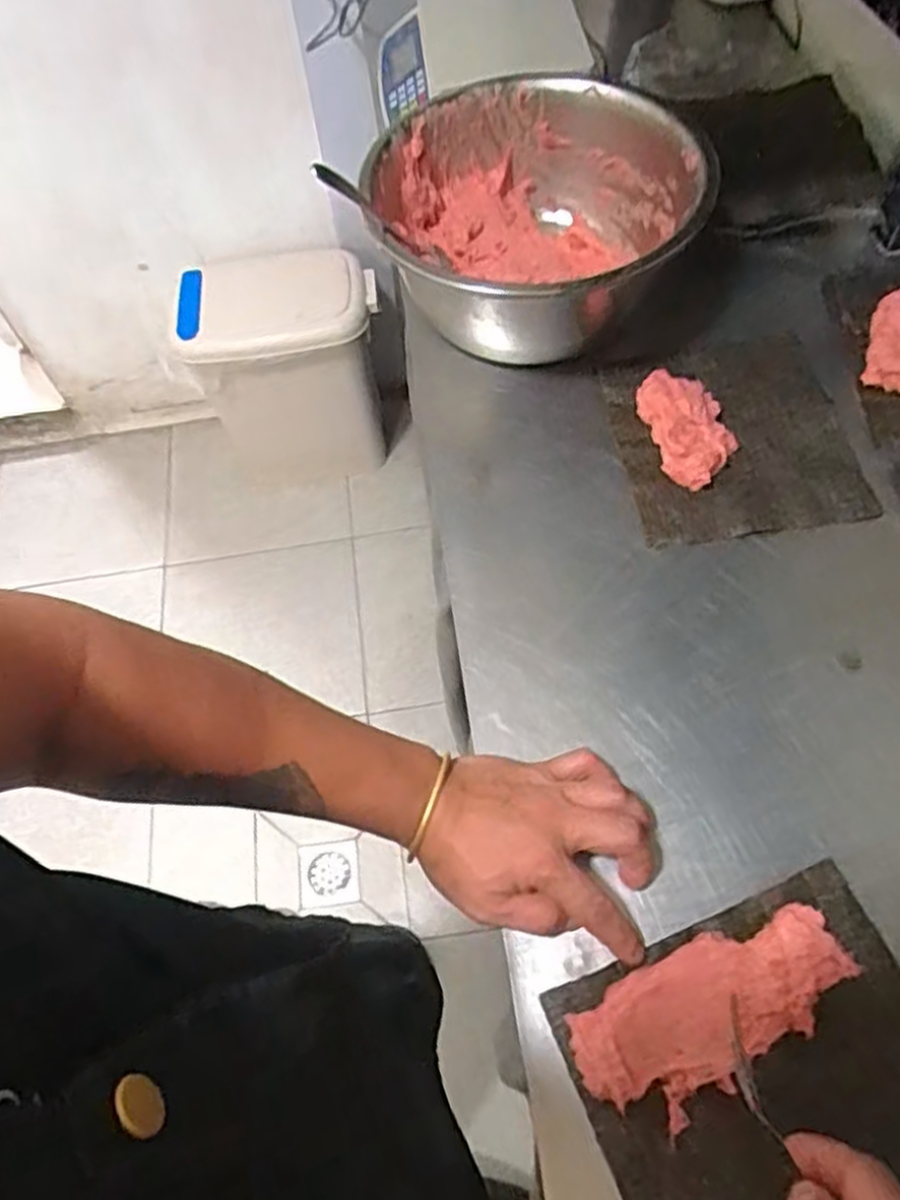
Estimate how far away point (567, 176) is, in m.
0.62
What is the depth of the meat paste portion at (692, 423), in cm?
62.8
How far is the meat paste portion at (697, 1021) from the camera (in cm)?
43.5
